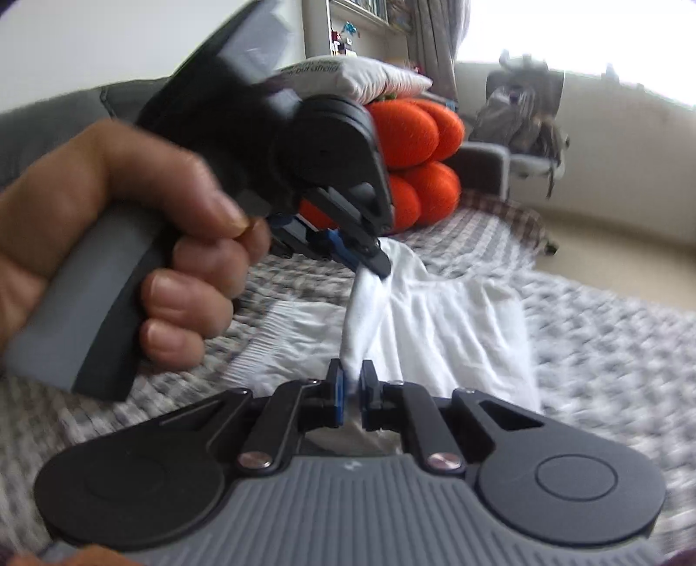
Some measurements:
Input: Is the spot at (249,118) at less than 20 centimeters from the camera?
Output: yes
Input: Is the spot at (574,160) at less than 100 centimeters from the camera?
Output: no
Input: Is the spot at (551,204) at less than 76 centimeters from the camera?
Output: no
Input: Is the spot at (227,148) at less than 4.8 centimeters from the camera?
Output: no
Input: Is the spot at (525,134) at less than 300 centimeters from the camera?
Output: yes
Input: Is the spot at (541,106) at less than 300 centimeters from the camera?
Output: yes
